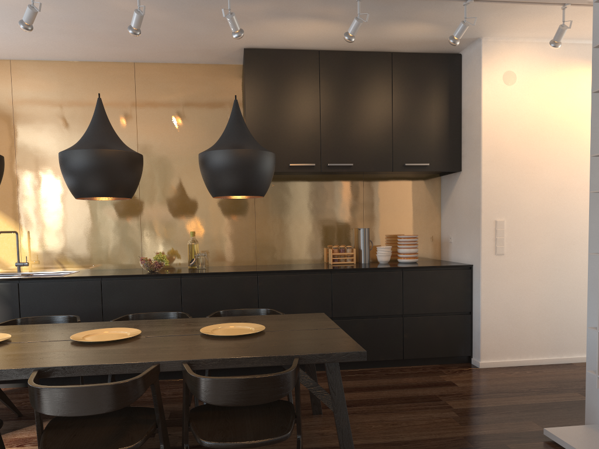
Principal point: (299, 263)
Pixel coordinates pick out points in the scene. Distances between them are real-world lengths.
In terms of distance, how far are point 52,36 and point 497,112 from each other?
12.0ft

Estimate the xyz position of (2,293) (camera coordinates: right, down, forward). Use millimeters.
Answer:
(-2336, 239, 4070)

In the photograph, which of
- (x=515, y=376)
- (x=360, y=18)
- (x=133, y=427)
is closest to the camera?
(x=133, y=427)

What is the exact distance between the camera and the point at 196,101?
485 cm

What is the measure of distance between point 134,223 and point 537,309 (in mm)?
3722

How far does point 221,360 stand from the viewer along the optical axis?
226cm

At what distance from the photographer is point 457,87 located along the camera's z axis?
4676 millimetres

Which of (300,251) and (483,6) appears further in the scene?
(300,251)

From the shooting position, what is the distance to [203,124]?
4868 millimetres

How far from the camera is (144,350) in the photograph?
2434mm

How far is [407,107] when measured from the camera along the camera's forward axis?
15.2 feet

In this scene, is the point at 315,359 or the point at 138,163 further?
the point at 138,163

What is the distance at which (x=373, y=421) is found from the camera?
3.29 metres

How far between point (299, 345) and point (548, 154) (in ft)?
10.5

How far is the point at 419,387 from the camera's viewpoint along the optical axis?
13.0 feet

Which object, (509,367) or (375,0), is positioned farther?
(509,367)

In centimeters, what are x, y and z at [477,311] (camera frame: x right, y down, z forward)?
(155, 42, 450)

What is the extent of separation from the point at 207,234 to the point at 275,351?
276 cm

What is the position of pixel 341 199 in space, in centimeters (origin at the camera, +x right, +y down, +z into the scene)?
(41, -63, 509)

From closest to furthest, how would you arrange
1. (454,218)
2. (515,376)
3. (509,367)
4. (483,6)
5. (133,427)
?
(133,427) → (483,6) → (515,376) → (509,367) → (454,218)

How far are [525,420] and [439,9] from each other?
113 inches

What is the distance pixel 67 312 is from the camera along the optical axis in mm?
4144

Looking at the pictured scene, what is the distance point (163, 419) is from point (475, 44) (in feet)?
12.9
